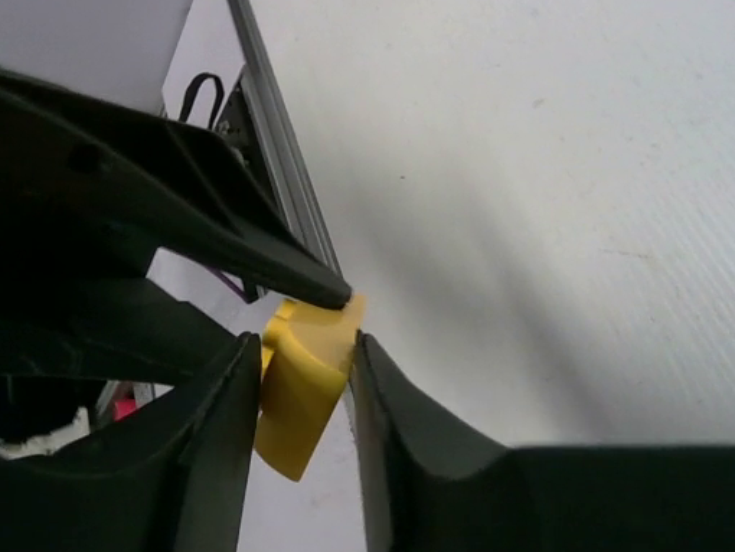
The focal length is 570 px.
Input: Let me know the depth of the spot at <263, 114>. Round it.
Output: 56 cm.
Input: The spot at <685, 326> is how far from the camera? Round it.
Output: 24 cm.
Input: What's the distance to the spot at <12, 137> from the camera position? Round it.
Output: 12 cm.
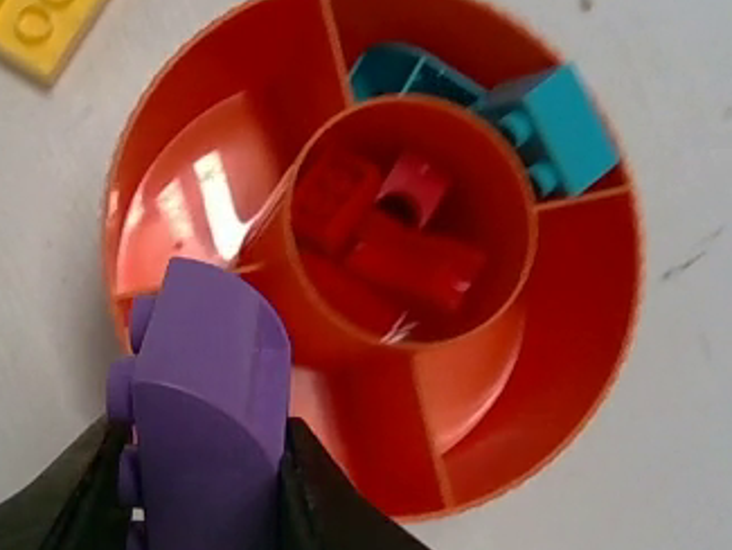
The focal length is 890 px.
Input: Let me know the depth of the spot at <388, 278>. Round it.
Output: 24 cm.
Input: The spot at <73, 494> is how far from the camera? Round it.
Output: 10 cm.
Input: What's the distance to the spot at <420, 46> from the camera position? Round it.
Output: 28 cm.
